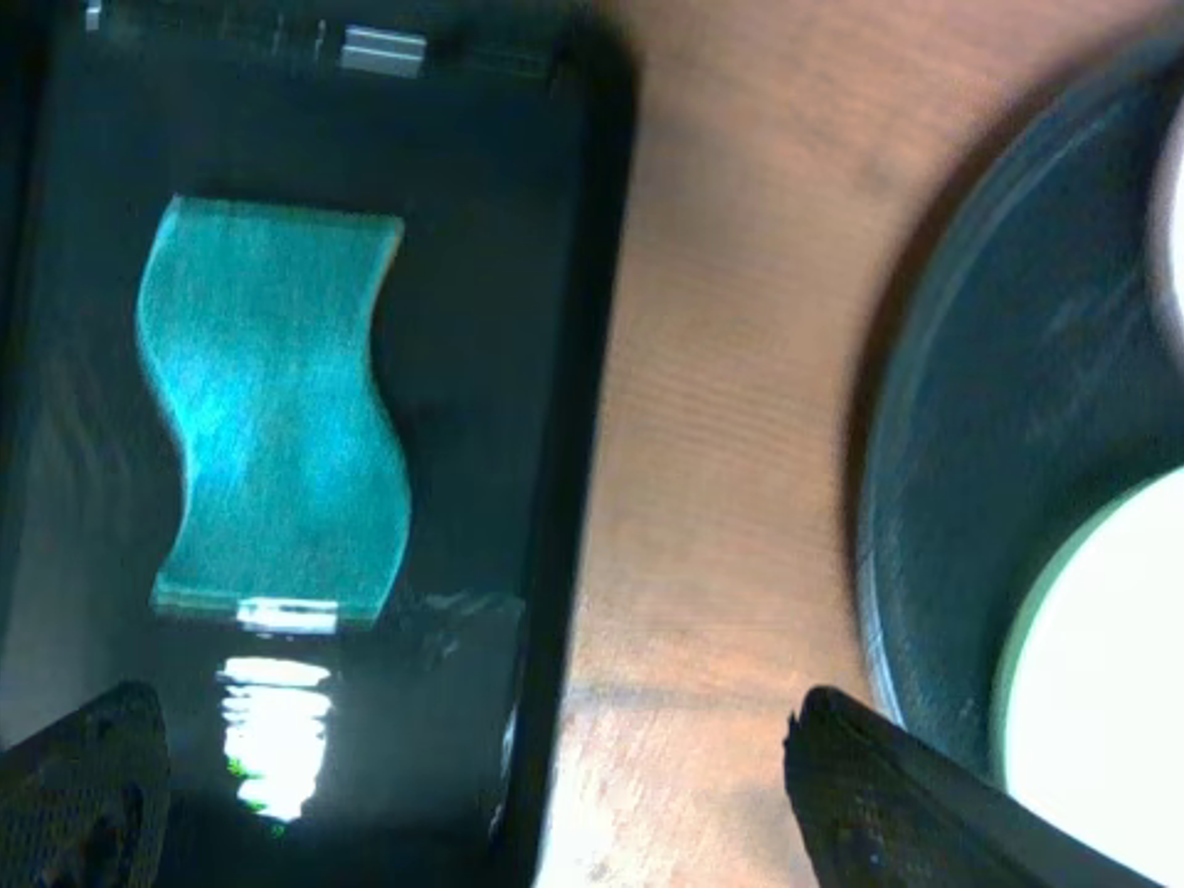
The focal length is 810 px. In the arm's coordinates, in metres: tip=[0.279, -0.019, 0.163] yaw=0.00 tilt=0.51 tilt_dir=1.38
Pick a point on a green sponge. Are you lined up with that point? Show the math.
Green sponge: pixel (262, 272)
Going straight down, the gripper lands at: (419, 572)
Error right in the picture ≈ -0.047 m
Error up in the picture ≈ 0.089 m
Picture right, in the arm's axes = (cos(yaw), sin(yaw)) = (cos(0.00), sin(0.00)) = (1.000, 0.000)
Picture up, in the arm's axes = (-sin(yaw), cos(yaw)) = (0.000, 1.000)
Move = error right · picture right + error up · picture up = -0.047 · (1.000, 0.000) + 0.089 · (0.000, 1.000) = (-0.047, 0.089) m
Target = tip + move = (0.279, -0.019) + (-0.047, 0.089) = (0.232, 0.070) m
Length of the move = √((-0.047)² + 0.089²) = 0.101 m
Lined up (within 0.02 m)? 0.101 ≥ 0.02, so no
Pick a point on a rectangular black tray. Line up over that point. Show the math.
Rectangular black tray: pixel (141, 102)
Going straight down, the gripper lands at: (419, 572)
Error right in the picture ≈ -0.089 m
Error up in the picture ≈ 0.147 m
Picture right, in the arm's axes = (cos(yaw), sin(yaw)) = (cos(0.00), sin(0.00)) = (1.000, 0.000)
Picture up, in the arm's axes = (-sin(yaw), cos(yaw)) = (0.000, 1.000)
Move = error right · picture right + error up · picture up = -0.089 · (1.000, 0.000) + 0.147 · (0.000, 1.000) = (-0.089, 0.147) m
Target = tip + move = (0.279, -0.019) + (-0.089, 0.147) = (0.190, 0.128) m
Length of the move = √((-0.089)² + 0.147²) = 0.172 m
Lined up before the move (within 0.02 m)? 0.172 ≥ 0.02, so no
